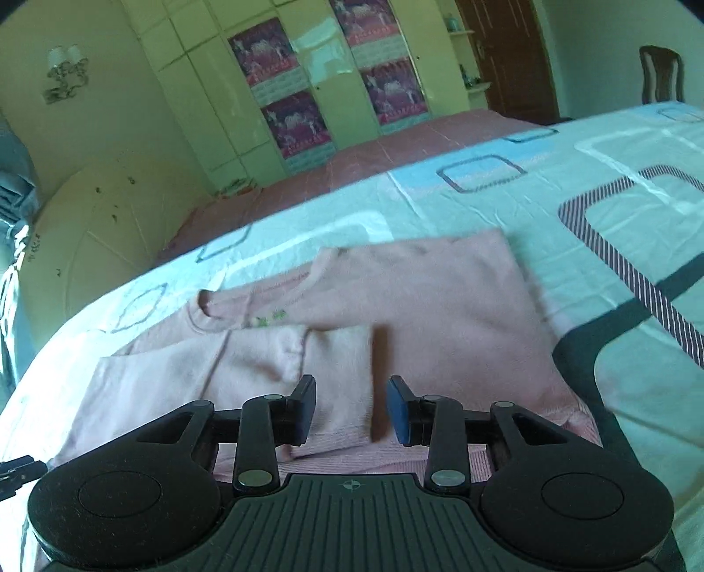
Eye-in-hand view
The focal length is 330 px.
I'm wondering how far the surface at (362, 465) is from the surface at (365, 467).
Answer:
0.2 cm
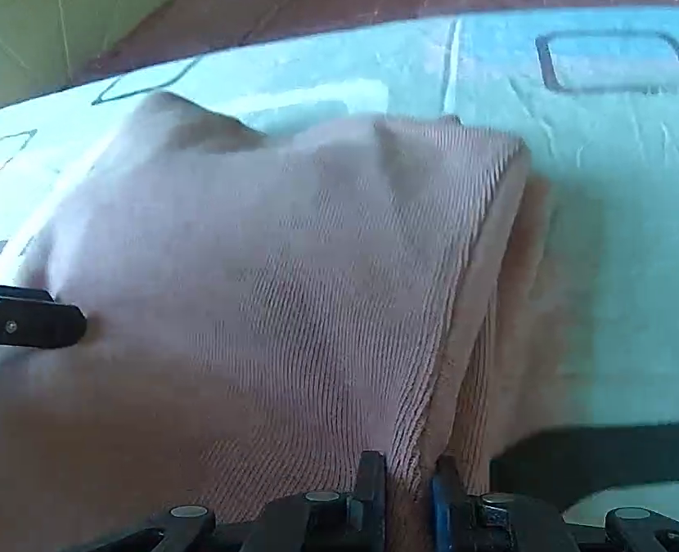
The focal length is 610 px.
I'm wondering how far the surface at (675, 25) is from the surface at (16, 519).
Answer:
51.7 cm
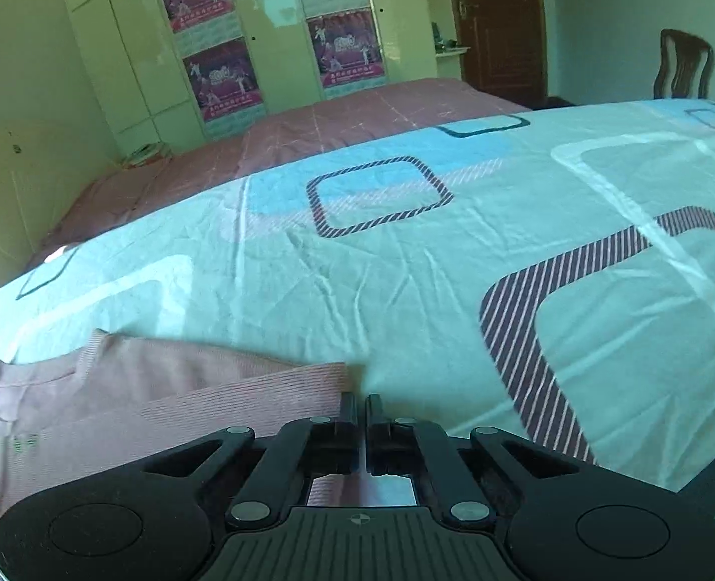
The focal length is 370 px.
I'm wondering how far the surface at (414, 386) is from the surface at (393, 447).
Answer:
7.5 cm
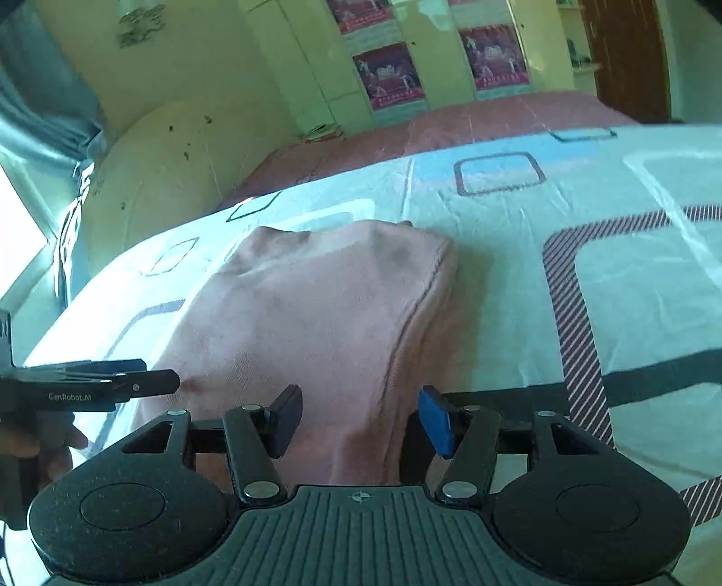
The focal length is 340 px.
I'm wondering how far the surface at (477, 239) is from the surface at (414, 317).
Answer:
13.3 cm
